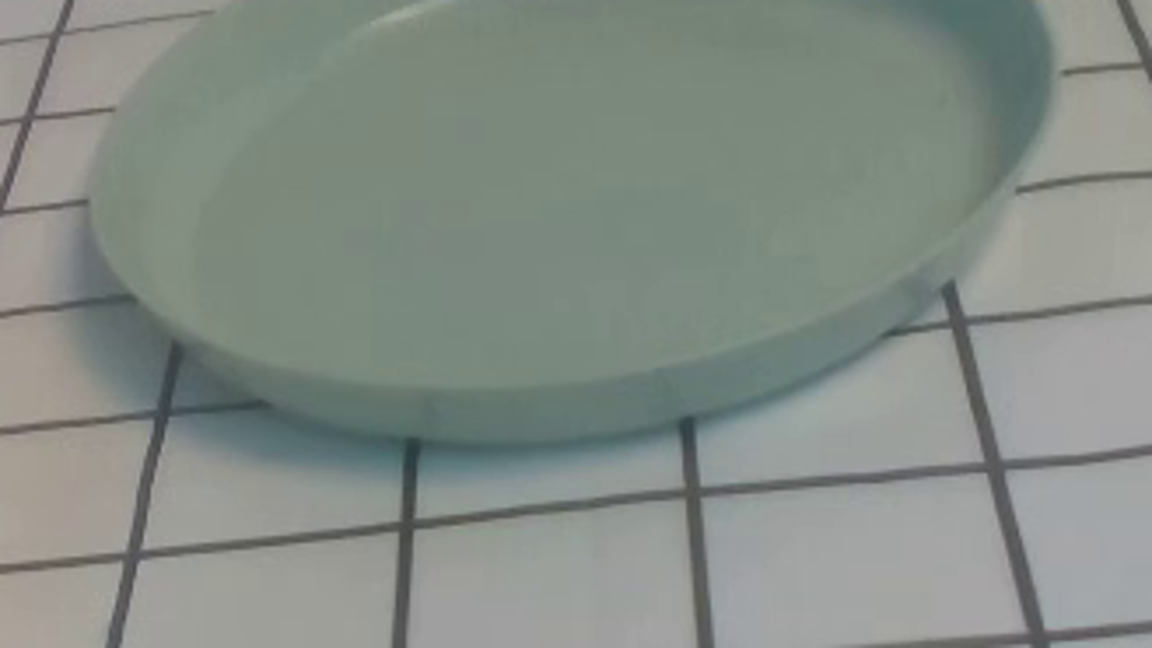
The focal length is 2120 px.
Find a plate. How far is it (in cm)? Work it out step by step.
Location: (593, 159)
Edge pixels: (97, 236), (1053, 89)
Size in pixels = √((1053 − 97)² + (236 − 89)²) = 967 px
Actual size ≈ 20.6 cm
Distance from the camera = focal length × actual size / size in pixels = 2120 × 20.6 / 967 = 45.2 cm
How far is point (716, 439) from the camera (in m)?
0.402
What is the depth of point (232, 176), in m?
0.510
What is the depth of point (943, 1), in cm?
49.6
